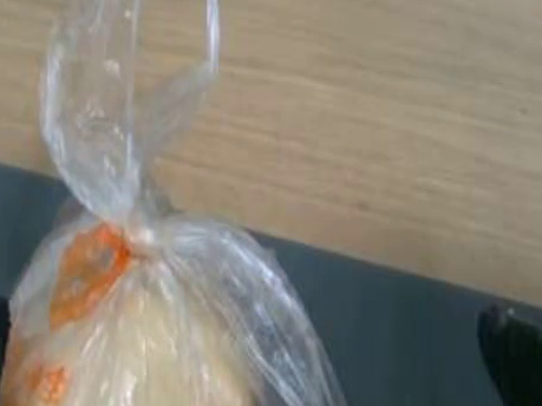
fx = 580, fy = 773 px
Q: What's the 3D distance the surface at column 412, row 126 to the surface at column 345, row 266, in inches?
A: 4 inches
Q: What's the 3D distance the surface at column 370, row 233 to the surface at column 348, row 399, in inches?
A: 3 inches
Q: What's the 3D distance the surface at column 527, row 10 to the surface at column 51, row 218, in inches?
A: 13 inches
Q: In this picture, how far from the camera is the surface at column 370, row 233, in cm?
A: 27 centimetres
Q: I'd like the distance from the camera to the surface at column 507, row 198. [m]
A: 0.30 metres
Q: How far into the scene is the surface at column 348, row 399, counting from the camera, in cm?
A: 21 centimetres
